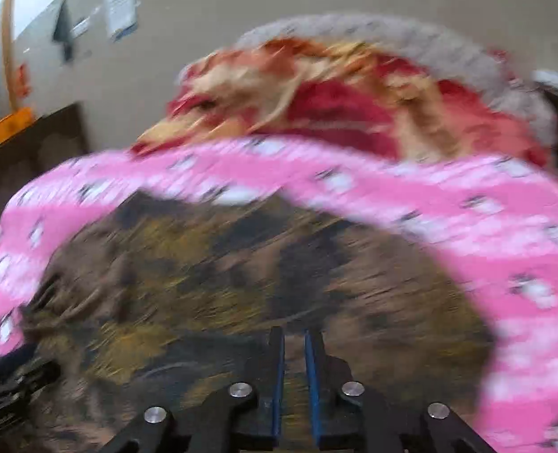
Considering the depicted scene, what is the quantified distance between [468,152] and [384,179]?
441mm

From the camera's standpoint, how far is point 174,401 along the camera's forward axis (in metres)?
0.14

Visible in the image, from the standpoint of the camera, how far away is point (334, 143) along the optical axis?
60.5cm

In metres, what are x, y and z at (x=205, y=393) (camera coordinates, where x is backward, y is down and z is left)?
(-0.143, 0.101, 0.047)

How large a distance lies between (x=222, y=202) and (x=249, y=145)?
15.1 cm

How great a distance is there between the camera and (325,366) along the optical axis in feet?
0.28

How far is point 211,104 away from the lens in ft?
1.81

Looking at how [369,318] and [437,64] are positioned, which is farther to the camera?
[437,64]

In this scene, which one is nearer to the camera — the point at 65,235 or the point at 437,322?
the point at 437,322

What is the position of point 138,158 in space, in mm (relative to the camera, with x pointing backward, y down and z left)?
(-380, -110, 215)

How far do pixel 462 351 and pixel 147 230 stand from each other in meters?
0.28

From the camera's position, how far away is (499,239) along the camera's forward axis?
22.2 centimetres

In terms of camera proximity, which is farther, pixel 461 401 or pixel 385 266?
pixel 385 266

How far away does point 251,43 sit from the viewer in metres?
0.75

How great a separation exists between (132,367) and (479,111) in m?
0.95

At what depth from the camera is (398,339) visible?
0.15 meters

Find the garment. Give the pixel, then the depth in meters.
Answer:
[220, 275], 0.204 meters

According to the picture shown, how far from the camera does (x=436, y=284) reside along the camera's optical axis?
0.17 m
